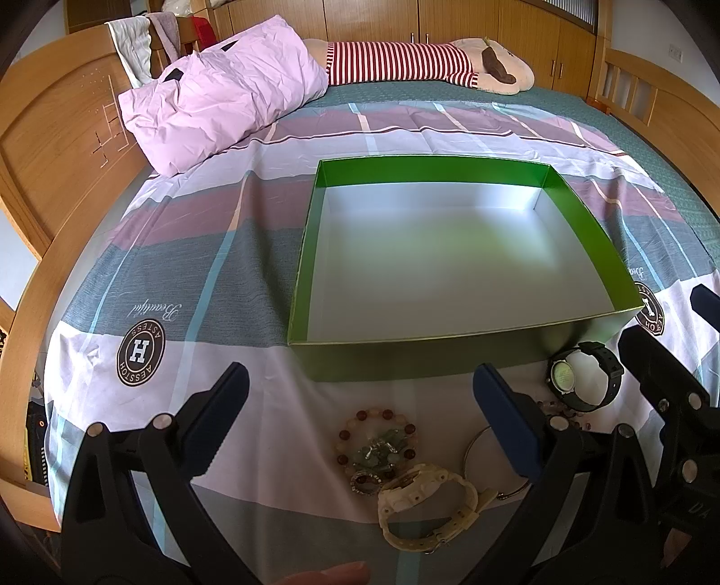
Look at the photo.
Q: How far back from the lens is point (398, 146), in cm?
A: Around 42.7 cm
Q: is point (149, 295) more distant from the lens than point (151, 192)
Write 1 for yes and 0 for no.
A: 0
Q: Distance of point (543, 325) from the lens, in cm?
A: Around 13.9 cm
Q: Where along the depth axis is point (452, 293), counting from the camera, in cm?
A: Around 24.4 cm
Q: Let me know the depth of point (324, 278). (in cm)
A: Around 26.3 cm
